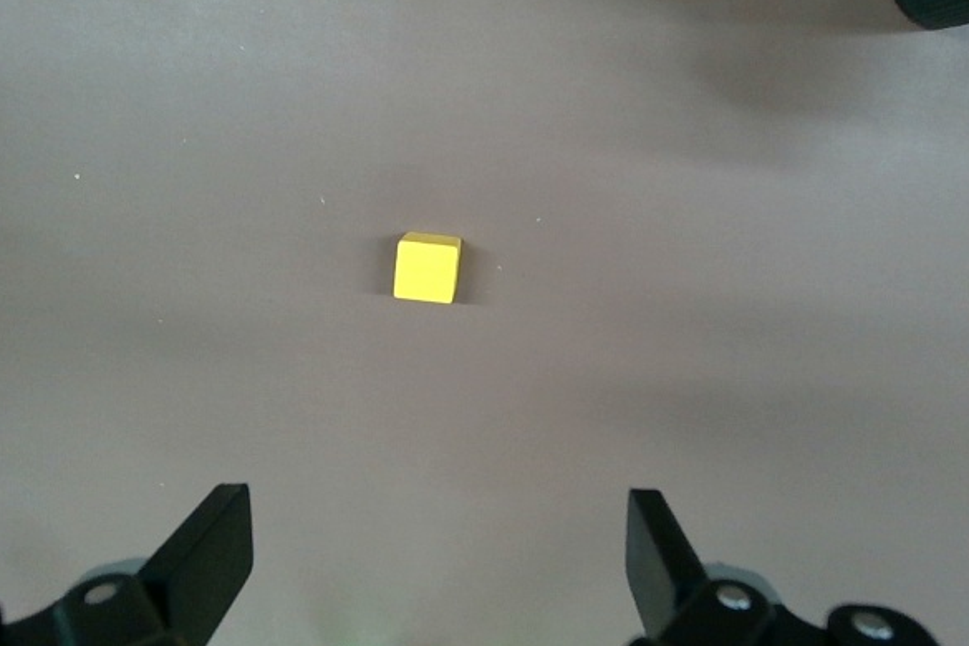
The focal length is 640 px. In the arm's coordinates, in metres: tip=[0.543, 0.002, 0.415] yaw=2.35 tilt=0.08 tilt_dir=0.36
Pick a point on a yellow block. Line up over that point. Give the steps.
Yellow block: at (426, 259)
Where the gripper would land: (485, 250)
Gap right in the image: about -0.048 m
Gap up in the image: about 0.001 m
Image right, in the arm's axes = (cos(yaw), sin(yaw)) = (cos(2.35), sin(2.35)) = (-0.703, 0.711)
Image up, in the arm's axes = (-sin(yaw), cos(yaw)) = (-0.711, -0.703)
Move = gap right * image right + gap up * image up = -0.048 * (-0.703, 0.711) + 0.001 * (-0.711, -0.703) = (0.033, -0.035) m
New position = tip + move = (0.543, 0.002) + (0.033, -0.035) = (0.576, -0.033) m
Length of the move = sqrt(0.033^2 + (-0.035)^2) = 0.048 m
Lined up before moving (within 0.02 m)? 0.048 >= 0.02, so no
